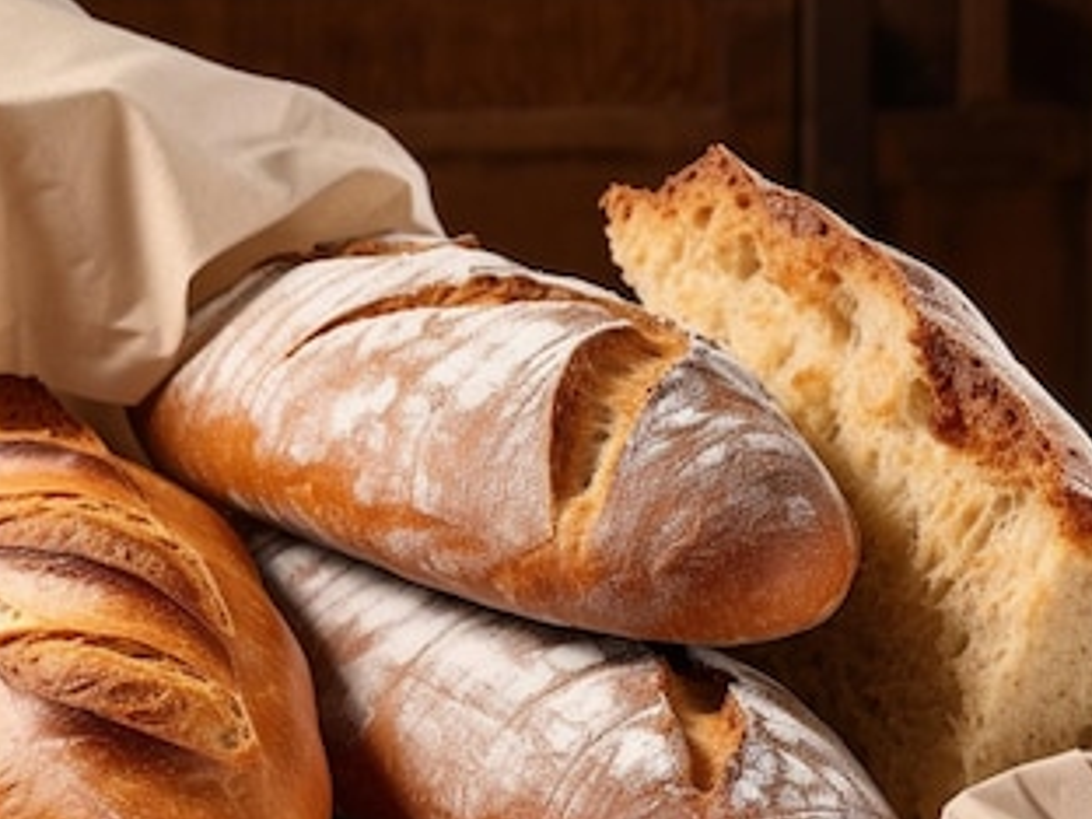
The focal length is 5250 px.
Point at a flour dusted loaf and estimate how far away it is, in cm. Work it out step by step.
Position in the image: (509, 442)
Edges: (194, 351), (852, 547)
Size in pixels = √((852 - 194)² + (547 - 351)²) = 687 px
Actual size ≈ 18.0 cm
Depth = focal length × actual size / size in pixels = 5250 × 18.0 / 687 = 137.6 cm
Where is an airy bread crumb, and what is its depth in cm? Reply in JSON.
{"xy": [939, 505], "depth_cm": 136.0}
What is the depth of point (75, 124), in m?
1.588
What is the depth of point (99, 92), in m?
1.592
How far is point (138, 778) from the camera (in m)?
1.274
